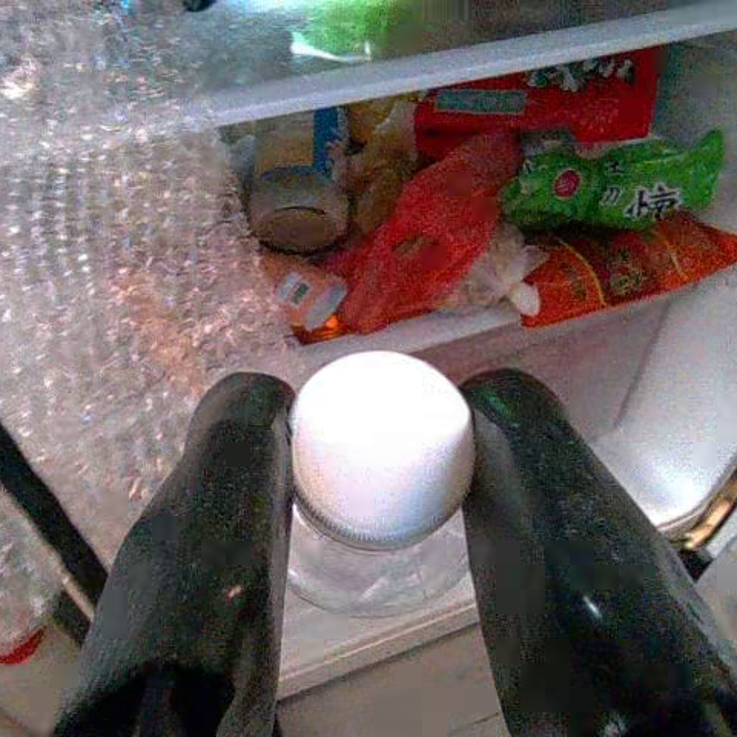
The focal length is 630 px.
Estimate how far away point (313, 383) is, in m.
0.093
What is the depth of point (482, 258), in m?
0.495
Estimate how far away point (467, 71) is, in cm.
37.9
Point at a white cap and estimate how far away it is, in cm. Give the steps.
Position in the image: (383, 436)
Opposite edges: (377, 351), (389, 549)
Span in the image = √((389 - 377)² + (549 - 351)²) = 198 px
Real span ≈ 2.9 cm
Distance from the camera = focal length · real span / span in the image = 630 · 2.9 / 198 = 9.2 cm
